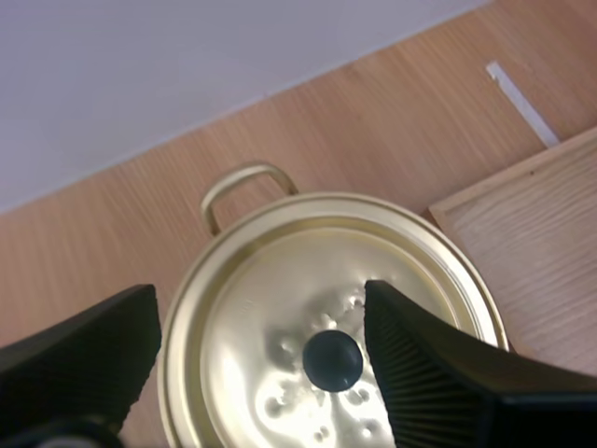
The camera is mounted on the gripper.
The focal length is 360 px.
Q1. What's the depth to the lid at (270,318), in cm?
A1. approximately 18.9 cm

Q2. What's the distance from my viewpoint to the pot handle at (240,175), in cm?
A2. approximately 19.0 cm

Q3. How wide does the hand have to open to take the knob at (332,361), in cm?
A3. approximately 2.6 cm

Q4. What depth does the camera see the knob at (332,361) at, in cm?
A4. approximately 15.4 cm

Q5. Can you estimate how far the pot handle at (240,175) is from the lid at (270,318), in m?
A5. approximately 0.077 m

